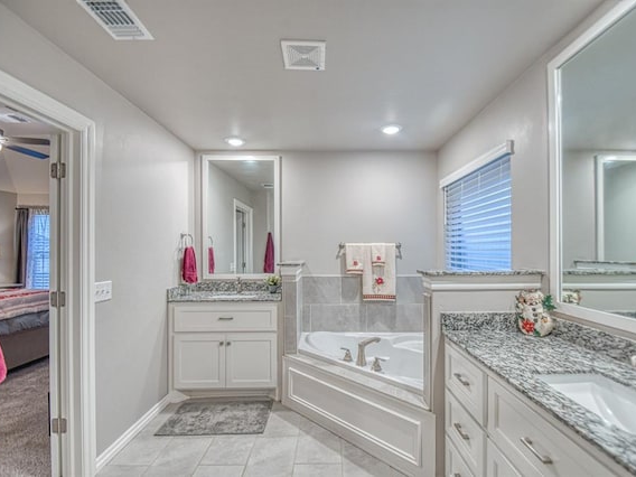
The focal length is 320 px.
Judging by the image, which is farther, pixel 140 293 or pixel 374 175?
pixel 374 175

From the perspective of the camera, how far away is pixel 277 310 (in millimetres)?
2840

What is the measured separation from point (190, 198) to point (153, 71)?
5.20ft

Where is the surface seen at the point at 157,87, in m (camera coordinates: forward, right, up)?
(2.12, -1.04, 0.98)

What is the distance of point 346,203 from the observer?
3.40 meters

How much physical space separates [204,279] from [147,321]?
887 millimetres

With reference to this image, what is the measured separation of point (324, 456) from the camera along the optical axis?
6.87ft

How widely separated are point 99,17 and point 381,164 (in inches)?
101

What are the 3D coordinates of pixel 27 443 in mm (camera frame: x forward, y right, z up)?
(2259, -1993, -1412)

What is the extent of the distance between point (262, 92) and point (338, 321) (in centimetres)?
222

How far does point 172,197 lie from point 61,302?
134 centimetres

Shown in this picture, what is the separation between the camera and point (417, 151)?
3398 millimetres

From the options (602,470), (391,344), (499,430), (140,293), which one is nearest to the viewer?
(602,470)

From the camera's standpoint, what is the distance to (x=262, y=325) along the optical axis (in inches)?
112

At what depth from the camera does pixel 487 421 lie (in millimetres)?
1277

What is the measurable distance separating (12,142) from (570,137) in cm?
411

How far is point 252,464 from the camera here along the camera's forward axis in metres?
2.03

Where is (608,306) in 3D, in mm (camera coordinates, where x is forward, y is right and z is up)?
(1342, 1252, -292)

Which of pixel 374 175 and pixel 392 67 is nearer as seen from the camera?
pixel 392 67

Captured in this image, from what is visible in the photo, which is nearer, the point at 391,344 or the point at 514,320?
the point at 514,320

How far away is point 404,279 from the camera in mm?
3330

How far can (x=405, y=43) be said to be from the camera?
5.28ft

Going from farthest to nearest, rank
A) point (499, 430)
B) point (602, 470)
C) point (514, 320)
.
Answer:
point (514, 320) → point (499, 430) → point (602, 470)
